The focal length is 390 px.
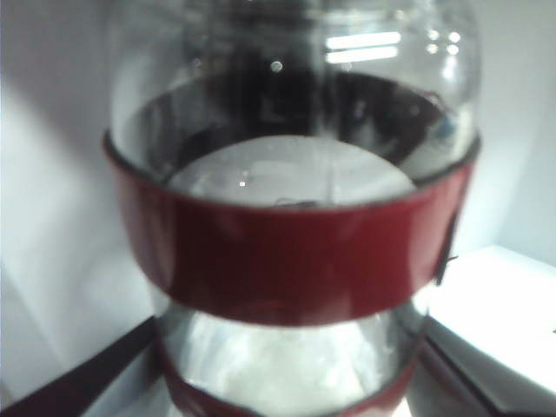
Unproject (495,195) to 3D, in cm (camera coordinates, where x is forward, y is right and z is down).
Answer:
(23.1, 12.2, -0.9)

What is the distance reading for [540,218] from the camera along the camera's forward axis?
0.744 feet

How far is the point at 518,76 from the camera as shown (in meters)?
0.201

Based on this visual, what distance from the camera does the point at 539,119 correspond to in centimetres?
20.8

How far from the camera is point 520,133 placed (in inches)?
8.52

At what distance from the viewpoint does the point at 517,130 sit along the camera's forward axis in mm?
216

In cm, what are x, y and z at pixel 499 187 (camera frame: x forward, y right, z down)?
(23.0, 12.4, -1.3)

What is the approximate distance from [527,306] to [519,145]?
0.285ft

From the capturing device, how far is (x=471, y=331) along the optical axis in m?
0.197

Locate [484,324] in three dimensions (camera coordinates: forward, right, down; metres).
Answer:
(0.201, 0.101, 0.058)

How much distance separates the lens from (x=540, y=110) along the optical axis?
0.676 feet

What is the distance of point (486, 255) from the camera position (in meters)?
0.237

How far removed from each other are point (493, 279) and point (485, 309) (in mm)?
21

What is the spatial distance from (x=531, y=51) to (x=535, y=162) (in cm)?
5.9

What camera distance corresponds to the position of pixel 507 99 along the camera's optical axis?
0.206 m
